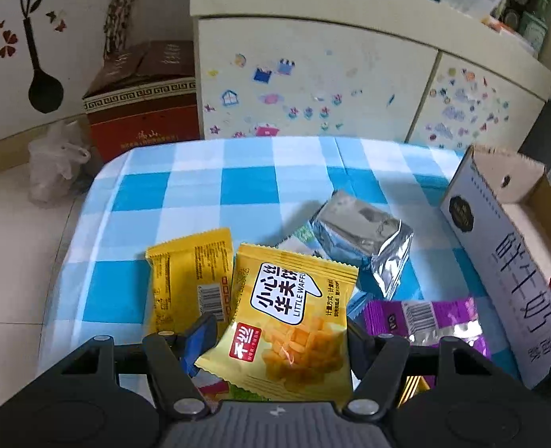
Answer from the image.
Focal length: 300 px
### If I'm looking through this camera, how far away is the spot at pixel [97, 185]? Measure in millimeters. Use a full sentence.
The distance between the lens and the spot at pixel [97, 185] is 278 millimetres.

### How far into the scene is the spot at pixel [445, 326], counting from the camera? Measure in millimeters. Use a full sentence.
The distance from the camera to the spot at pixel [445, 326] is 166 millimetres.

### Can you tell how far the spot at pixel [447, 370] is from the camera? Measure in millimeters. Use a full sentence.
The distance from the camera to the spot at pixel [447, 370] is 64 millimetres.

